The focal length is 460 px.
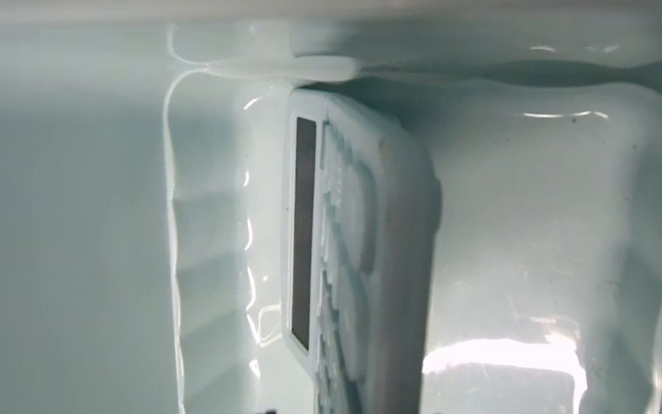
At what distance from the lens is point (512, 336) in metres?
0.19

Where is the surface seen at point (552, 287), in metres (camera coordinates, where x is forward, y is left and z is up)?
(0.179, -0.087, -0.029)

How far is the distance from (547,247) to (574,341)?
3.8 centimetres

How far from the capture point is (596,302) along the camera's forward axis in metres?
0.17

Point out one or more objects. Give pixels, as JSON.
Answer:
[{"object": "mint calculator", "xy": [357, 237]}]

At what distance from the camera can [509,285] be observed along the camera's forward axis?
186 millimetres

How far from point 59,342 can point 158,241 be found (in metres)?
0.05

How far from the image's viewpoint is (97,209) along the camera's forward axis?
17.0cm

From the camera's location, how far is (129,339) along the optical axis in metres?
0.19

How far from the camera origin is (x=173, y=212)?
199 millimetres

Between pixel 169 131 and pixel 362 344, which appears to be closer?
pixel 362 344

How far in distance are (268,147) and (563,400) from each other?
6.36 inches

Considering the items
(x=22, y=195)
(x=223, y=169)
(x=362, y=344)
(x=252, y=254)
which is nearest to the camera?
(x=362, y=344)

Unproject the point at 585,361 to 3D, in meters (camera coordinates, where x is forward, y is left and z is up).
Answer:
(0.182, -0.100, -0.056)

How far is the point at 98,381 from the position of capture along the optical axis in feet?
0.60

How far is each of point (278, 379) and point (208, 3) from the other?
22.2 cm

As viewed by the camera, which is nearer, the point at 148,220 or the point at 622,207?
the point at 622,207

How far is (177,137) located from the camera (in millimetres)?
192
